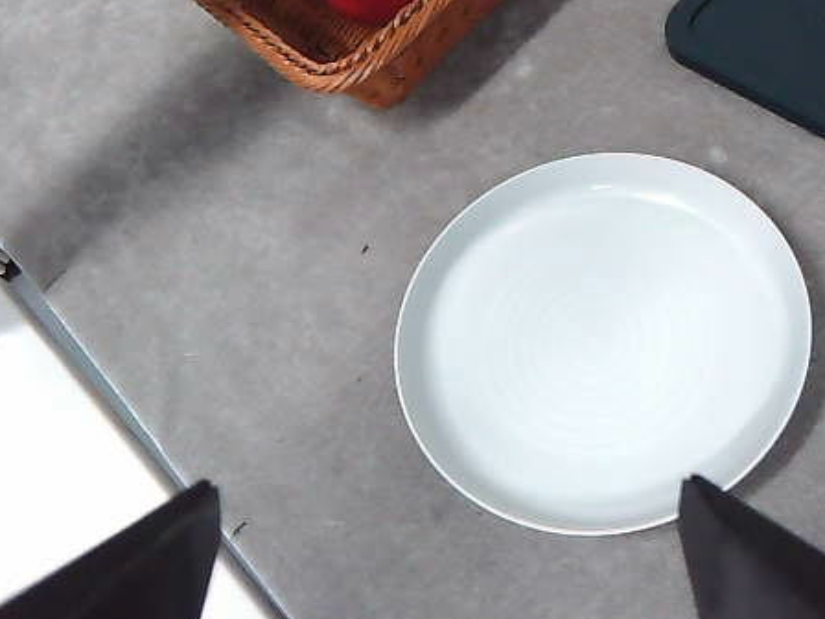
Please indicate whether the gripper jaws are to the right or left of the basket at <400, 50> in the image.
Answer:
right
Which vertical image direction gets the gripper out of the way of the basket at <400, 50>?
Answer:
down
